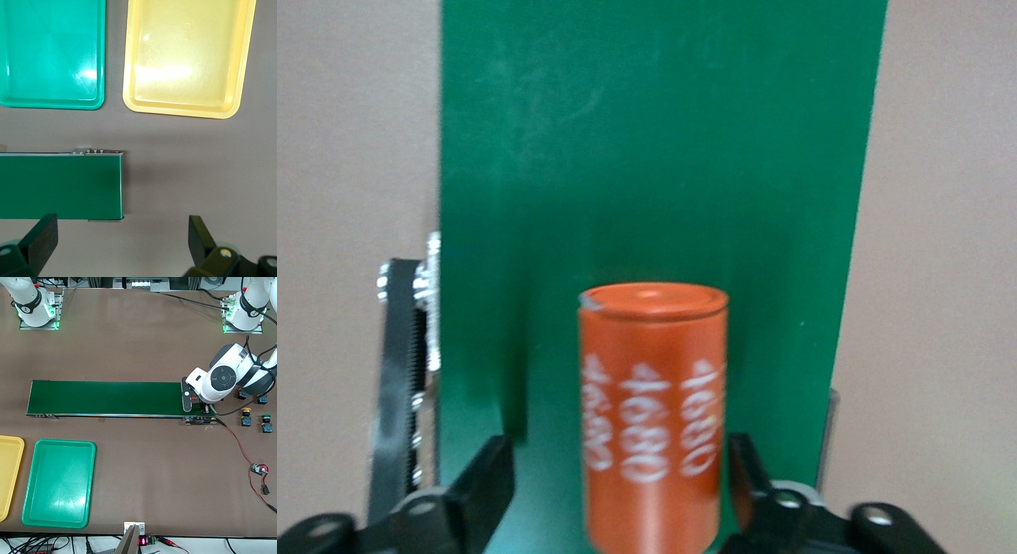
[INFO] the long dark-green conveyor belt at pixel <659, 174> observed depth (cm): 15.3
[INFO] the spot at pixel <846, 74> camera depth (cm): 15.6
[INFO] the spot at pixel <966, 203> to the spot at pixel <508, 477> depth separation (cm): 11.6
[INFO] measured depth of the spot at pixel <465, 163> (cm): 14.2
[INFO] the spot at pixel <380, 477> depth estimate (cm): 16.5
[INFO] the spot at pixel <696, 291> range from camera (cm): 14.3
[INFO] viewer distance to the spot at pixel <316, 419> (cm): 21.1
